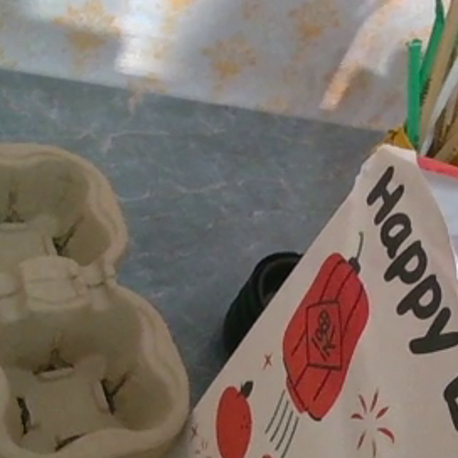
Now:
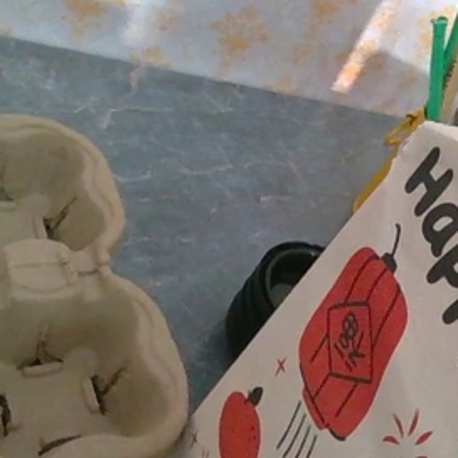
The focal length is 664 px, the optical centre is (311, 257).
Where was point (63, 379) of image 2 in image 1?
[75, 382]
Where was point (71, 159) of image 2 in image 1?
[76, 182]
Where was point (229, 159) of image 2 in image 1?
[223, 177]
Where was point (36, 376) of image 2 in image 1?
[51, 380]
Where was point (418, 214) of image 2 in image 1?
[377, 223]
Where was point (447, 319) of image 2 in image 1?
[399, 310]
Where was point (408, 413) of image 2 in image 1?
[370, 392]
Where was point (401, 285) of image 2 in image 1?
[364, 284]
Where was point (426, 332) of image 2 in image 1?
[384, 323]
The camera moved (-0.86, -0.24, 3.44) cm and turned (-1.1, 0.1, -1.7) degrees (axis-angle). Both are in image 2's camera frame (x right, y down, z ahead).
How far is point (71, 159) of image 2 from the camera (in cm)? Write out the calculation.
Match in image 1: (76, 182)
Lens distortion: small
Corrected for the turn = (76, 182) rotated by (1.1, -0.1, 1.7) degrees = (77, 162)
Parallax in x = 77 - 71 = 6 px, too small to triangulate
Estimated depth ≈ 38.3 cm
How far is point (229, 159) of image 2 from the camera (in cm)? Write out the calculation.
Match in image 1: (223, 177)
Lens distortion: small
Corrected for the turn = (223, 177) rotated by (1.1, -0.1, 1.7) degrees = (224, 161)
Parallax in x = 224 - 229 = -5 px, too small to triangulate
Estimated depth ≈ 55.8 cm
